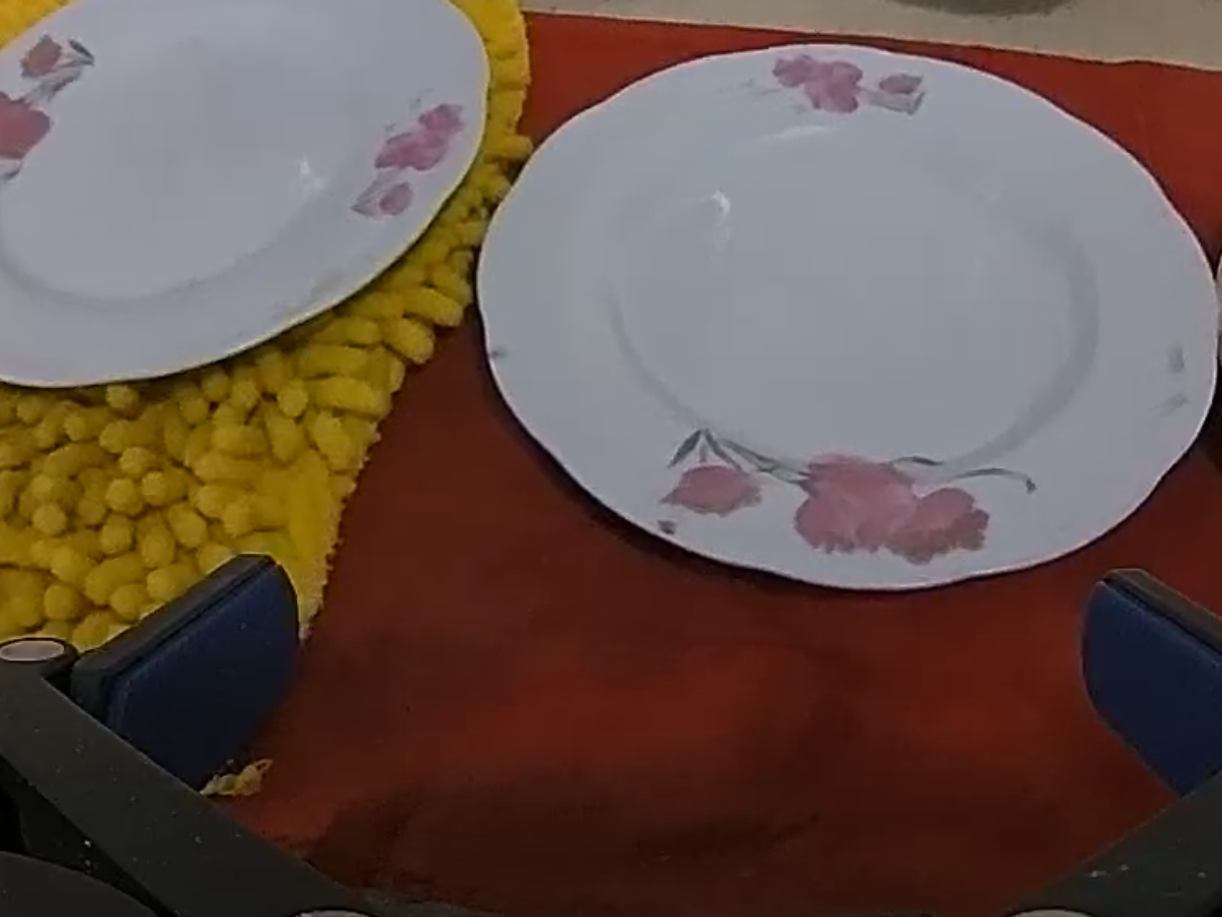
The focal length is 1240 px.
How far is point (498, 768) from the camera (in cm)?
21.1
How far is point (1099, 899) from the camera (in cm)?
6.4
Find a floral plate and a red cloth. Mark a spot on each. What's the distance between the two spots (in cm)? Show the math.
Floral plate: at (863, 319), depth ≈ 28.9 cm
Red cloth: at (542, 714), depth ≈ 21.9 cm
Difference across the image ≈ 9.9 cm
Depth difference = 28.9 − 21.9 = 7.0 cm
Straight-line distance = √(difference across the image² + depth difference²) = √(9.9² + 7.0²) = 12.1 cm
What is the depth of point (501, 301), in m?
0.283
